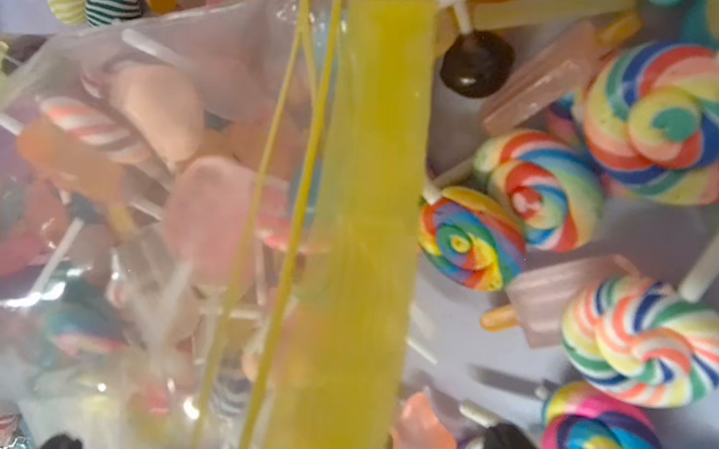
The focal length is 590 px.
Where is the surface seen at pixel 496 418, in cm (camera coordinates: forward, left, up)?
(15.7, -3.2, -4.3)

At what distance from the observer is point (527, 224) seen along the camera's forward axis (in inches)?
5.07

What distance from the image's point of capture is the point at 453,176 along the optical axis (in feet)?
0.466

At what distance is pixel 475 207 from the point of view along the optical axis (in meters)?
0.135

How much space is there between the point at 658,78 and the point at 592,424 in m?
0.067

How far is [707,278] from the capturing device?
119 millimetres

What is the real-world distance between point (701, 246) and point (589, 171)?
0.080ft

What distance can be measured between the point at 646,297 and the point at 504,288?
0.032 m

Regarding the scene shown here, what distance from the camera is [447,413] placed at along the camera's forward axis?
6.60 inches

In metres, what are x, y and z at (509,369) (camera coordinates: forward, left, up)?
(0.154, -0.034, -0.031)

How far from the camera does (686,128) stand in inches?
3.93

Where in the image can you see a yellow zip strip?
[363, 189]

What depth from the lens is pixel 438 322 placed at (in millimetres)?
162

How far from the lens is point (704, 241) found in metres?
0.122
